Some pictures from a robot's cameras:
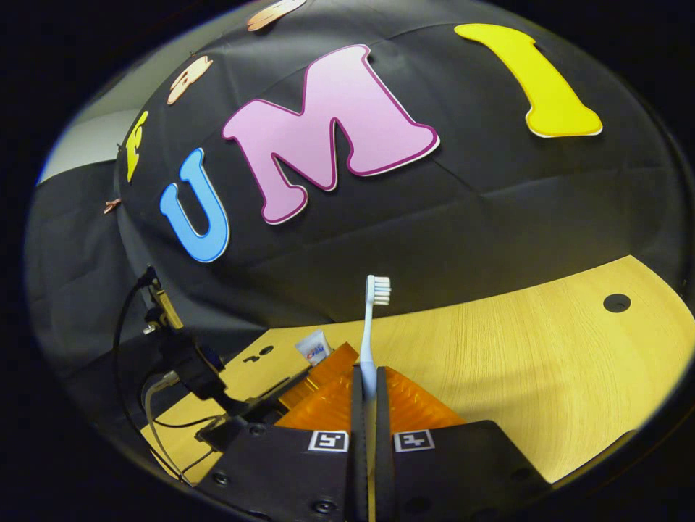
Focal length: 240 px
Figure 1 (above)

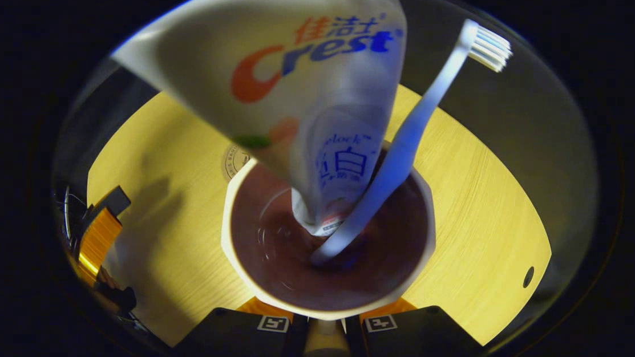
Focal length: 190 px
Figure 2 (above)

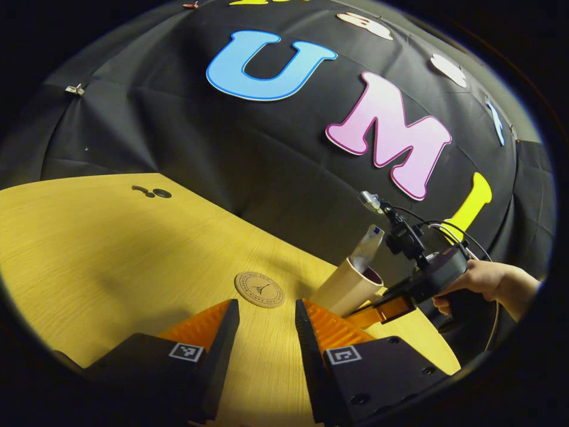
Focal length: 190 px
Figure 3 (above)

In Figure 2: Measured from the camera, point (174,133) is 10.3 inches away.
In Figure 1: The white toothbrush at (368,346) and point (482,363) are 8.7 inches apart.
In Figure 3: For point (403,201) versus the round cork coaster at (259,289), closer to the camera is the round cork coaster at (259,289).
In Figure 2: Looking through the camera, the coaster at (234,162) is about 8.9 inches away.
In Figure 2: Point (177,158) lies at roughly 9.4 inches from the camera.
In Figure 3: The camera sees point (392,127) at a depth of 15.9 inches.
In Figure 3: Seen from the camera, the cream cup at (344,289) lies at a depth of 9.8 inches.
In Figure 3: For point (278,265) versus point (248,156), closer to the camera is point (278,265).
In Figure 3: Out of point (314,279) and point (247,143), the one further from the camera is point (247,143).
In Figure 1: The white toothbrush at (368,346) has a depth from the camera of 5.6 inches.
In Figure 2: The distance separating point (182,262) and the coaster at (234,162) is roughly 6.7 inches.
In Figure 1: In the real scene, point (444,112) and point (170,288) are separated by 43.4 inches, point to point.
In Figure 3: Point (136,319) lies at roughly 4.2 inches from the camera.
